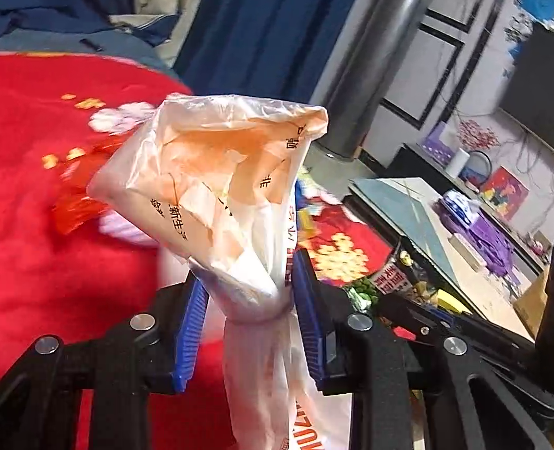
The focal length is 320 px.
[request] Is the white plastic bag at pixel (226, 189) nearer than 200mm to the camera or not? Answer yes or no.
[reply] yes
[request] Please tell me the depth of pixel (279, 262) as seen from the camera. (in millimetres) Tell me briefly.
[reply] The depth is 112mm.
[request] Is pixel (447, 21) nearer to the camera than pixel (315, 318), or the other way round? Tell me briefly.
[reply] That's pixel (315, 318).
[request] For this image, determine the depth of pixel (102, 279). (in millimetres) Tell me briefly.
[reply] Around 205mm.
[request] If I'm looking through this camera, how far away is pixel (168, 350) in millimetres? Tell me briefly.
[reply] About 72mm from the camera.
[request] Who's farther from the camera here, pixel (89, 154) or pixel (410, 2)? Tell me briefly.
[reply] Probably pixel (410, 2).
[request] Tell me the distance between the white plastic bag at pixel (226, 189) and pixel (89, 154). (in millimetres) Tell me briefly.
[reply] Around 152mm.
